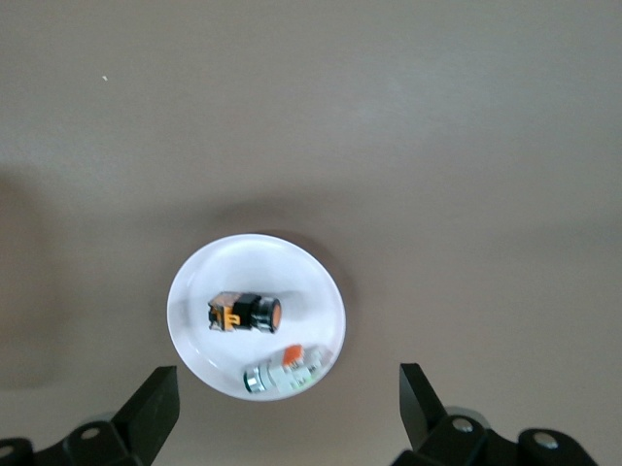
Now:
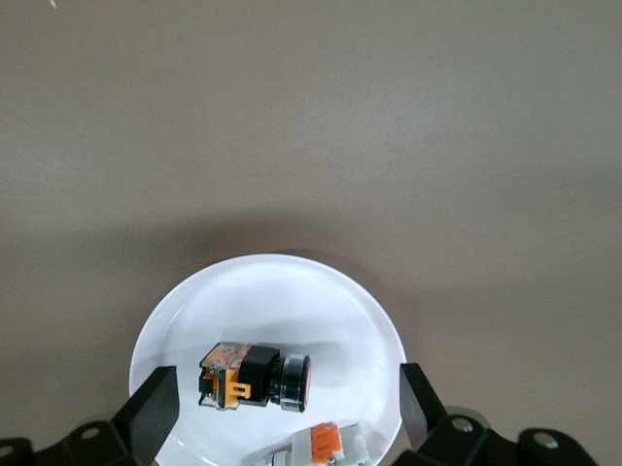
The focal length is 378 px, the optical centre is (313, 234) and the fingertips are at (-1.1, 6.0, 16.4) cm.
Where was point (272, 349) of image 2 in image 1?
[256, 295]
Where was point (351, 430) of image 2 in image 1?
[311, 349]
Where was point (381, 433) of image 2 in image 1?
[332, 351]
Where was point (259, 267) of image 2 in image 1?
[246, 243]
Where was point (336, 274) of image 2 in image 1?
[300, 250]
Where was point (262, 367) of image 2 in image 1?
[247, 305]
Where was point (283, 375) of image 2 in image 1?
[259, 310]
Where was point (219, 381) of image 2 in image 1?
[220, 314]
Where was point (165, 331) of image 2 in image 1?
[188, 284]
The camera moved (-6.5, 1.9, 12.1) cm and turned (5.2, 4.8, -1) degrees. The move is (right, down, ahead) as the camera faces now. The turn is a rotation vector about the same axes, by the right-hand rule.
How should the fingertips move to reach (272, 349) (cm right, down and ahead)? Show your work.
Match in image 1: (256, 295)
Lens distortion: small
Without the rotation = (256, 295) rotated by (-5.2, -4.8, 1) degrees = (220, 331)
Parallax in x = 220 - 272 = -52 px
Pixels from centre = 220 - 313 = -93 px
Depth = (focal length · move right - pixels from centre · move ahead) / parallax = (378 · (-6.5) - (-93) · 12.1) / (-52) = (-2457 - (-1125.3)) / (-52) = -1331.7 / (-52) = 25.6 cm
Right of the camera = (x - centre x) · depth / focal length = (272 - 313) · 25.6 / 378 = -2.8 cm
Down from the camera = (y - centre y) · depth / focal length = (349 - 234) · 25.6 / 378 = 7.8 cm
From the fingertips = (right, down, depth) - fingertips = (-2.8, 7.8, 25.6) - (-1.1, 6.0, 16.4) = (-1.7, 1.8, 9.2) cm
Is that point where the fingertips would close? no
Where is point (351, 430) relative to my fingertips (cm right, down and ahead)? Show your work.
Match in image 1: (311, 349)
Lens distortion: small
Without the rotation = (311, 349) rotated by (-5.2, -4.8, 1) degrees = (276, 388)
Parallax in x = 276 - 351 = -75 px
Pixels from centre = 276 - 313 = -37 px
Depth = (focal length · move right - pixels from centre · move ahead) / parallax = (378 · (-6.5) - (-37) · 12.1) / (-75) = (-2457 - (-447.7)) / (-75) = -2009.3 / (-75) = 26.8 cm
Right of the camera ≈ 2.7 cm
Down from the camera ≈ 14.1 cm
From the fingertips = (right, down, depth) - fingertips = (2.7, 14.1, 26.8) - (-1.1, 6.0, 16.4) = (3.8, 8.1, 10.4) cm
Is that point where the fingertips would close? no
